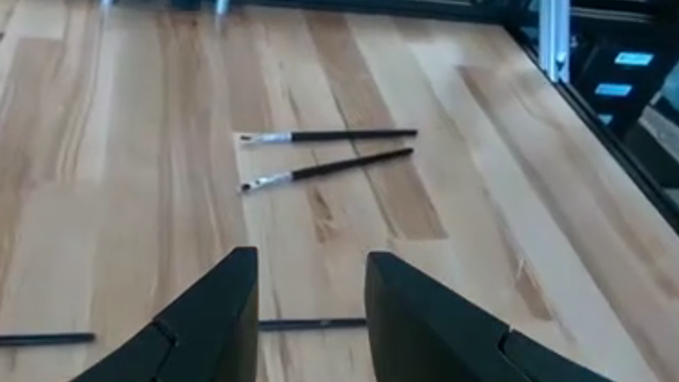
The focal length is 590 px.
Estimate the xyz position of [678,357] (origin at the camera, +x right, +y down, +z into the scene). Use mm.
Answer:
(194, 96, 369)

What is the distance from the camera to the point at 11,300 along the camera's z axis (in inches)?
11.13

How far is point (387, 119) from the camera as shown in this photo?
1.584ft

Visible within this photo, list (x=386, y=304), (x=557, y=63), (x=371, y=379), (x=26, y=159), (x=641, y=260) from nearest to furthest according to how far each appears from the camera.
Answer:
(x=386, y=304)
(x=371, y=379)
(x=26, y=159)
(x=641, y=260)
(x=557, y=63)

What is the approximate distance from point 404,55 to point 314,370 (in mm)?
351

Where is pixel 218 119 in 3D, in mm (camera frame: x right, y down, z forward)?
(-91, -53, 432)

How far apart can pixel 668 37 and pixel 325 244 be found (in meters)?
0.565

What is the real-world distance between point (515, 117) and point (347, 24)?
184mm

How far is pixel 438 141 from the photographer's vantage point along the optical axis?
475mm

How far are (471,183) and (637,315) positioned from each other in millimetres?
132

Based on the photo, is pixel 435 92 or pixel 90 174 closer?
pixel 90 174

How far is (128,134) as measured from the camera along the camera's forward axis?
0.396 meters

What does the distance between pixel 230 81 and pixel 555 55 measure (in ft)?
1.061

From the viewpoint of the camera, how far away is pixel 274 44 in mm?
529

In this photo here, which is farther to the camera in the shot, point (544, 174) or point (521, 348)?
point (544, 174)

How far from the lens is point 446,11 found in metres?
0.638

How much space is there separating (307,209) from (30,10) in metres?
0.315

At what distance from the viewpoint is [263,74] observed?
49.0cm

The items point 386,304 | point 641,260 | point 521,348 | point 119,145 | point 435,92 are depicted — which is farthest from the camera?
point 435,92

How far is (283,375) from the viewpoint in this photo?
0.964 ft

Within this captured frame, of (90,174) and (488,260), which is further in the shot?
(488,260)

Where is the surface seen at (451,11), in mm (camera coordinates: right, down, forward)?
(116, -189, 640)

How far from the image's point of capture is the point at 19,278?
29.3 cm
